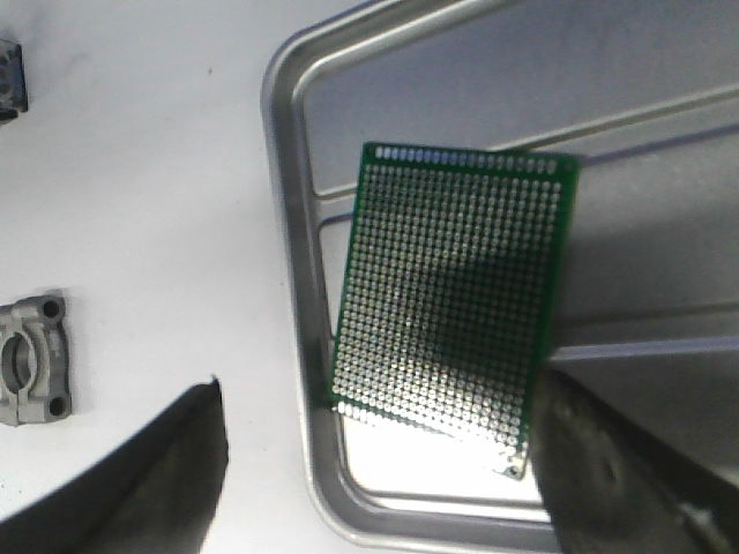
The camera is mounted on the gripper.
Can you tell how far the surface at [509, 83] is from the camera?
Approximately 144 millimeters
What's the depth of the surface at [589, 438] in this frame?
Approximately 89 millimeters
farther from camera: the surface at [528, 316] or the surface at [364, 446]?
The surface at [364, 446]
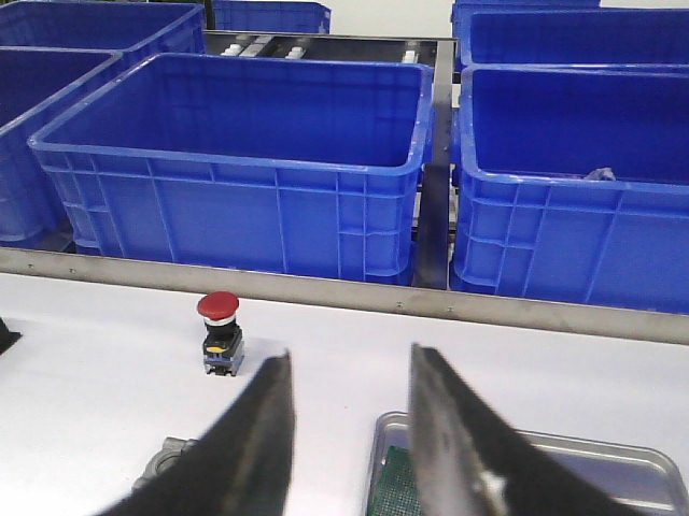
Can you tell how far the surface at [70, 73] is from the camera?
Approximately 850 millimeters
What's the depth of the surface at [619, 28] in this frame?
Approximately 947 millimeters
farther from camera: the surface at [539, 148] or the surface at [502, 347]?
The surface at [539, 148]
